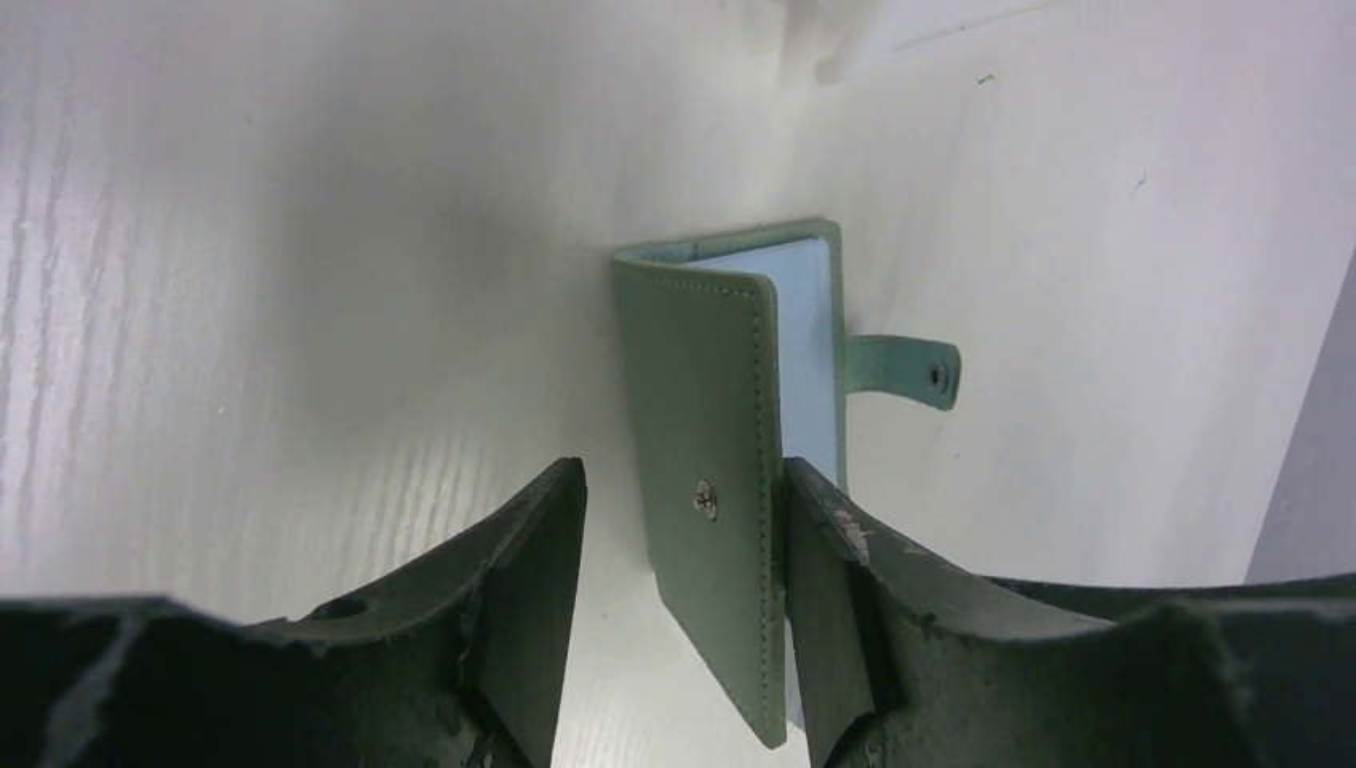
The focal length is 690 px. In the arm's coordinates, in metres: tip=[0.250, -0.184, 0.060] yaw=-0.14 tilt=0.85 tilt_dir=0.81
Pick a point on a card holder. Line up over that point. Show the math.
Card holder: at (745, 367)
Spot straight below the gripper: (576, 418)
Error right in the image ≈ 0.007 m
Error up in the image ≈ 0.024 m
Image right, in the arm's axes = (cos(yaw), sin(yaw)) = (cos(-0.14), sin(-0.14)) = (0.990, -0.140)
Image up, in the arm's axes = (-sin(yaw), cos(yaw)) = (0.140, 0.990)
Move = error right × image right + error up × image up = 0.007 × (0.990, -0.140) + 0.024 × (0.140, 0.990) = (0.010, 0.023) m
New position = tip + move = (0.250, -0.184) + (0.010, 0.023) = (0.260, -0.161) m
Length of the move = √(0.010² + 0.023²) = 0.025 m
Already lined up (within 0.02 m)? 0.025 ≥ 0.02, so no
